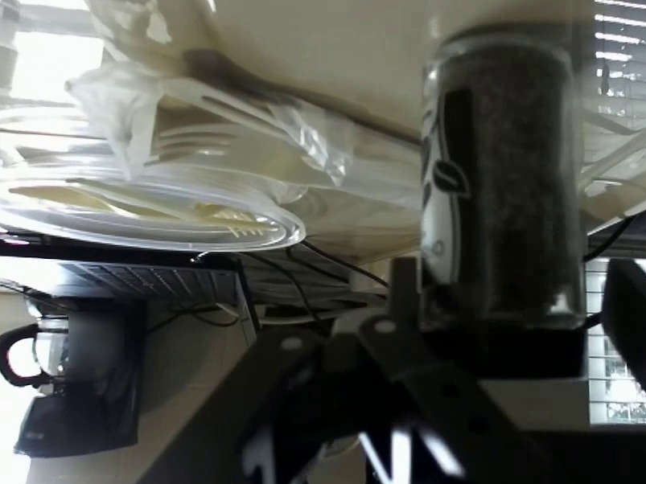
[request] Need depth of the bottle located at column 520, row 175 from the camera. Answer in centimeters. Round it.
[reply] 14 centimeters
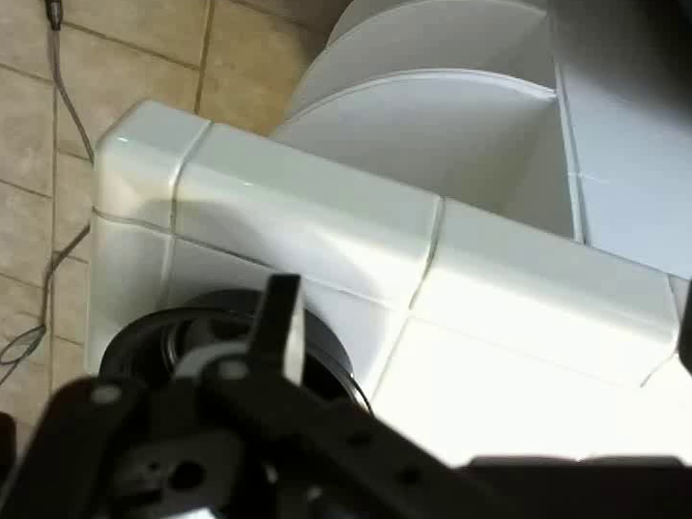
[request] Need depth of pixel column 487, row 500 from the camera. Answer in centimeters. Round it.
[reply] 8 centimeters
